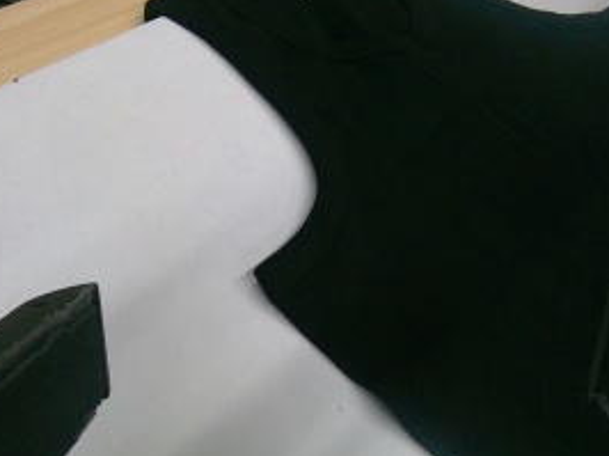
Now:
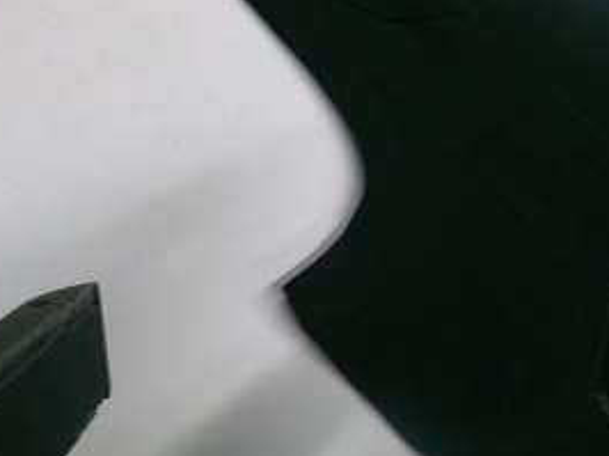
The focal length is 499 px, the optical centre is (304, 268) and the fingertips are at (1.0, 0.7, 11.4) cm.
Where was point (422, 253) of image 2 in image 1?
[360, 241]
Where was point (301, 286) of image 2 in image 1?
[266, 271]
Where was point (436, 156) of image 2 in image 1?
[374, 167]
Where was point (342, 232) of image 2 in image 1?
[298, 229]
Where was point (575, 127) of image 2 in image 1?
[496, 134]
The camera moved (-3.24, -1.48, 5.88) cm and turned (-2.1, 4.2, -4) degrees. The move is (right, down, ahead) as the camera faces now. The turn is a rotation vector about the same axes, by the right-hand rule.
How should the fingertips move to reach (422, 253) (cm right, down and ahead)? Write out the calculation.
Same point in image 1: (360, 241)
Lens distortion: small
With the camera's turn undone = (360, 241) rotated by (2.1, -4.2, 4) degrees = (326, 226)
Disparity in x = 326 − 422 = -96 px
Pixels from centre = 326 − 304 = 22 px
Depth = (focal length × move right − pixels from centre × move ahead) ÷ disparity = (499 × (-3.24) − 22 × 5.88) ÷ (-96) = (-1616.76 − 129.36) ÷ (-96) = -1746.12 ÷ (-96) = 18.2 cm
Right of the camera = (x − centre x) × depth ÷ focal length = (422 − 304) × 18.2 ÷ 499 = 4.3 cm
Down from the camera = (y − centre y) × depth ÷ focal length = (253 − 268) × 18.2 ÷ 499 = -0.5 cm
Offset = (right, down, depth) − fingertips = (4.3, -0.5, 18.2) − (1.0, 0.7, 11.4) = (3.3, -1.2, 6.8) cm
If I closed now, would that point be between the fingertips? no
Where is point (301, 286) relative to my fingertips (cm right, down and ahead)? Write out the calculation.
Same point in image 1: (266, 271)
Lens distortion: small
With the camera's turn undone = (266, 271) rotated by (2.1, -4.2, 4) degrees = (229, 249)
Disparity in x = 229 − 301 = -72 px
Pixels from centre = 229 − 304 = -75 px
Depth = (focal length × move right − pixels from centre × move ahead) ÷ disparity = (499 × (-3.24) − (-75) × 5.88) ÷ (-72) = (-1616.76 − (-441)) ÷ (-72) = -1175.76 ÷ (-72) = 16.3 cm
Right of the camera = (x − centre x) × depth ÷ focal length = (301 − 304) × 16.3 ÷ 499 = -0.1 cm
Down from the camera = (y − centre y) × depth ÷ focal length = (286 − 268) × 16.3 ÷ 499 = 0.6 cm
Offset = (right, down, depth) − fingertips = (-0.1, 0.6, 16.3) − (1.0, 0.7, 11.4) = (-1.1, -0.1, 4.9) cm
If I closed now, would that point be between the fingertips? no
